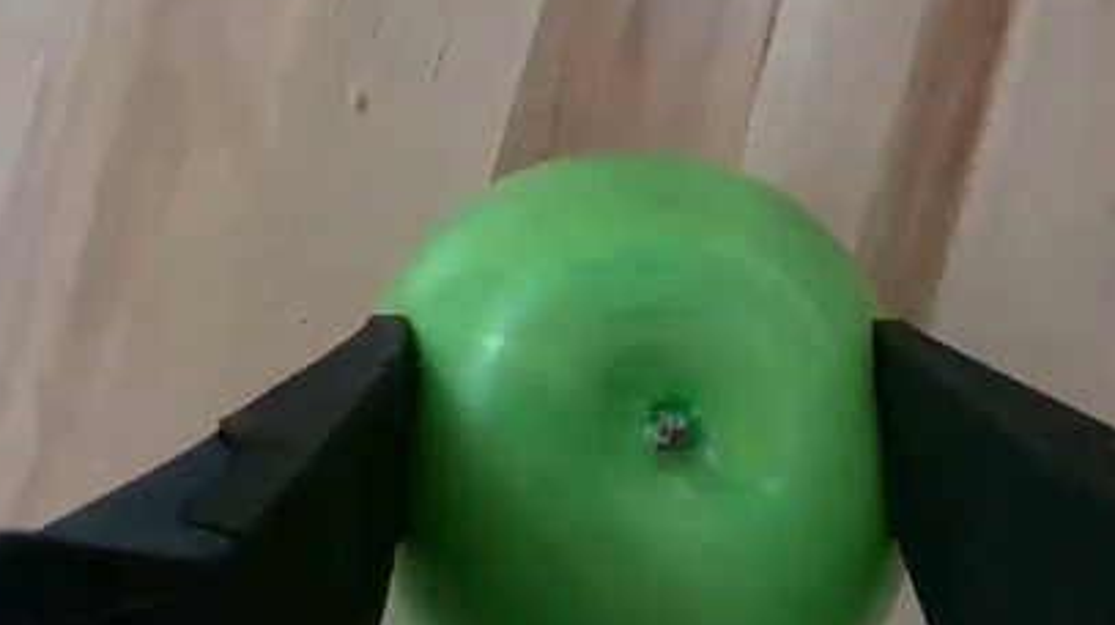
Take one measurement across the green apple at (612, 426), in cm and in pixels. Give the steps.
Physical span ~ 4.8 cm
Endpoints: (420, 426), (875, 426)
Span in pixels = 875 - 420 = 455 px
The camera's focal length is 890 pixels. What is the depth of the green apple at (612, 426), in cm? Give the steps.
Distance = focal length * physical span / span in pixels = 890 * 4.8 / 455 = 9.4 cm
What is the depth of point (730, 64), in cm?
16.9
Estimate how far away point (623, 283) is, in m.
0.092
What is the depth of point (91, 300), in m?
0.165
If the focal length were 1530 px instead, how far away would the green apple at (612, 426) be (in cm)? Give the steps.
Distance = focal length * physical span / span in pixels = 1530 * 4.8 / 455 = 16.1 cm
